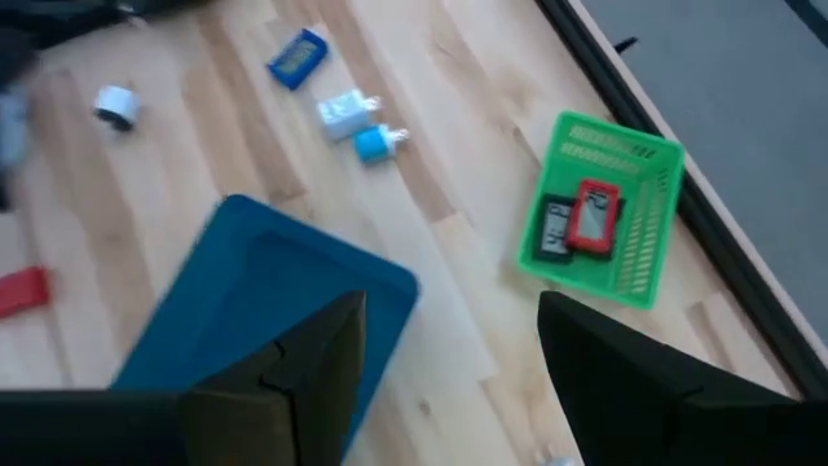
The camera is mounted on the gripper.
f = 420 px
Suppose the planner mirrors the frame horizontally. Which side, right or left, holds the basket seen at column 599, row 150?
left
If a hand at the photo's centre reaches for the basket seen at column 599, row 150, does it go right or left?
right
